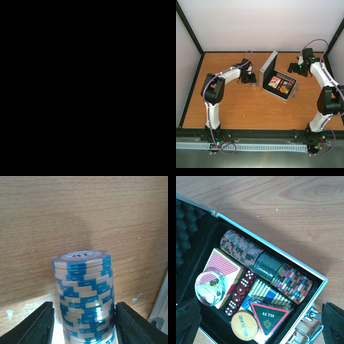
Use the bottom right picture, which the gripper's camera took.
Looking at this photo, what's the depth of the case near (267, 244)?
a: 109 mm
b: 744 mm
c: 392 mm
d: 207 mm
d
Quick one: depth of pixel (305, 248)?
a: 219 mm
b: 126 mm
a
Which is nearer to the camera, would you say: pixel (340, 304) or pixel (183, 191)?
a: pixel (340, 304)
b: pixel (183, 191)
a
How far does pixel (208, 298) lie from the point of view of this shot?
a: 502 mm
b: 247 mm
b
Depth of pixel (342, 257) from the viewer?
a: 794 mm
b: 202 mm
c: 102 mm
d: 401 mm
b
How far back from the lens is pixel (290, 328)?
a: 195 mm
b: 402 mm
a
